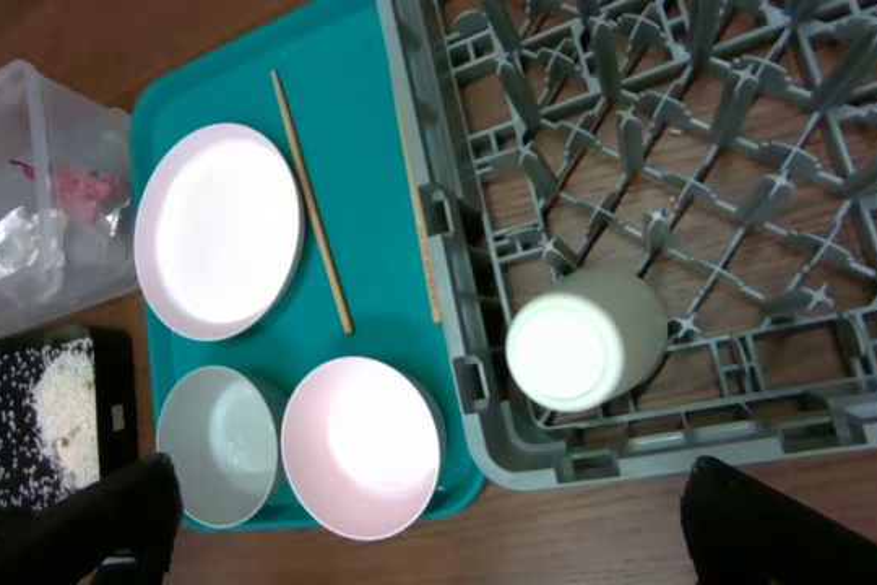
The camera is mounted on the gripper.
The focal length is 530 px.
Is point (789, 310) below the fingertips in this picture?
No.

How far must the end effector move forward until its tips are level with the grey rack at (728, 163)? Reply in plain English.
Ignoring sideways offset, the grey rack at (728, 163) is ahead of the fingertips along the approach axis by 25.3 cm.

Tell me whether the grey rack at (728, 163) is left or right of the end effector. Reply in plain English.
With respect to the fingers, the grey rack at (728, 163) is located on the right.

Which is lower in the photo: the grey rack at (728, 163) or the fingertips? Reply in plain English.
The fingertips are lower in the photo.

